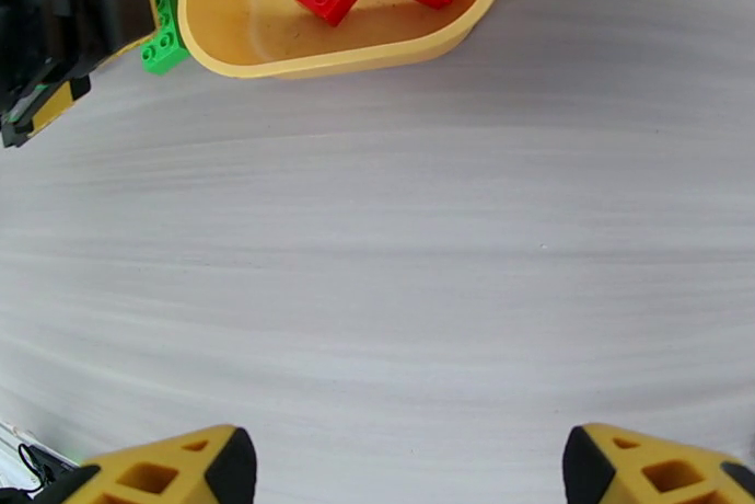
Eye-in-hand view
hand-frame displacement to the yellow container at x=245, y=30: left by 0.104m, up by 0.076m, forward by 0.214m
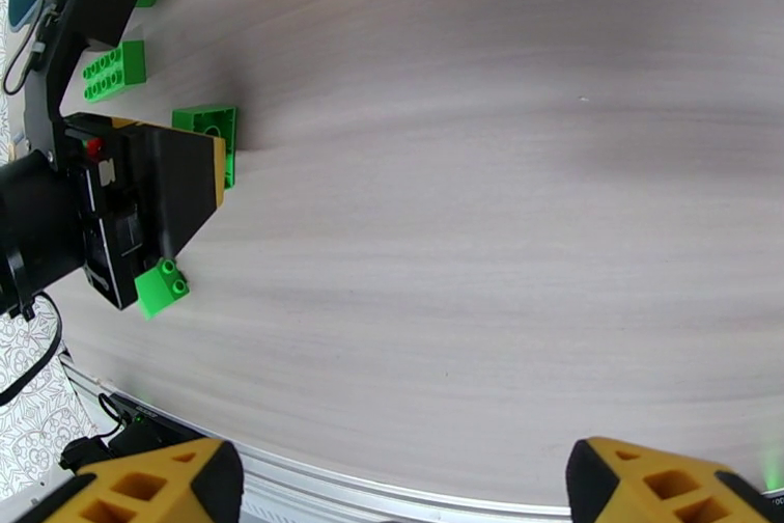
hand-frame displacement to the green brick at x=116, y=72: left by 0.195m, up by 0.090m, forward by 0.188m
